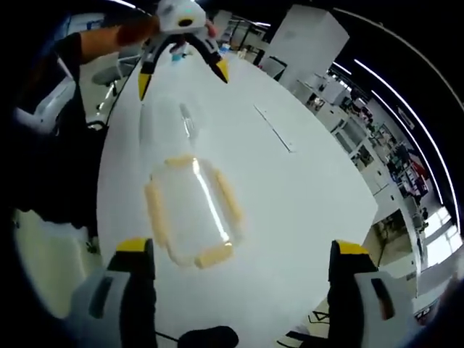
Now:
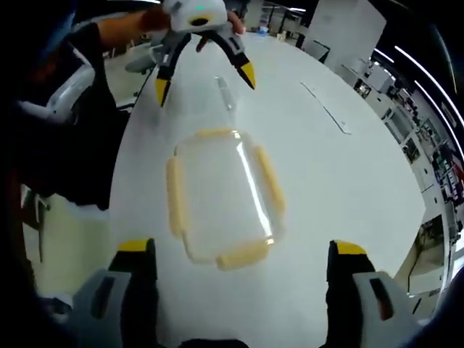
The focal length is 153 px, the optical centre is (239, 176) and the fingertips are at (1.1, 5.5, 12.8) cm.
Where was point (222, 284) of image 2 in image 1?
[202, 279]
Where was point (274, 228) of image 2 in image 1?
[233, 234]
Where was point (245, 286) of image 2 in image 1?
[219, 279]
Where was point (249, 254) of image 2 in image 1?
[217, 255]
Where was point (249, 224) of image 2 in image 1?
[213, 231]
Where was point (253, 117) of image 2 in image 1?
[211, 145]
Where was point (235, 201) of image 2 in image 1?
[201, 214]
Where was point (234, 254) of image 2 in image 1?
[207, 255]
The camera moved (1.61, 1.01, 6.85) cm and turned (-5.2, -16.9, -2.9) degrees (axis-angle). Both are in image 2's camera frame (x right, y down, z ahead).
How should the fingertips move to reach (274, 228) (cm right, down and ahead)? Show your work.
Match in image 1: (233, 234)
Lens distortion: small
Corrected for the turn = (233, 234) rotated by (5.2, 16.9, 2.9) degrees = (276, 221)
Disparity in y = 221 - 228 = -7 px, too small to triangulate
Depth by eye ≈ 20.8 cm
Right of the camera ≈ 5.0 cm
Down from the camera ≈ 7.5 cm
From the fingertips = (right, down, depth) - fingertips = (5.0, 7.5, 20.8) - (1.1, 5.5, 12.8) = (3.9, 2.0, 8.0) cm
Is that point where the fingertips would close? no
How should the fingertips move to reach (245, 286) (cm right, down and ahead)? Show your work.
Match in image 1: (219, 279)
Lens distortion: large, but it has little effect on this depth
Corrected for the turn = (219, 279) rotated by (5.2, 16.9, 2.9) degrees = (260, 260)
Disparity in y = 260 - 286 = -26 px
Pixels from centre = 260 - 176 = 84 px
Depth = (focal length * move down - pixels from centre * move ahead) / disparity = (153 * 1.01 - 84 * 6.85) / (-26) = (154.53 - 575.4) / (-26) = -420.87 / (-26) = 16.2 cm
Right of the camera ≈ 0.7 cm
Down from the camera ≈ 14.3 cm
From the fingertips = (right, down, depth) - fingertips = (0.7, 14.3, 16.2) - (1.1, 5.5, 12.8) = (-0.4, 8.8, 3.4) cm
Is that point where the fingertips would close? no
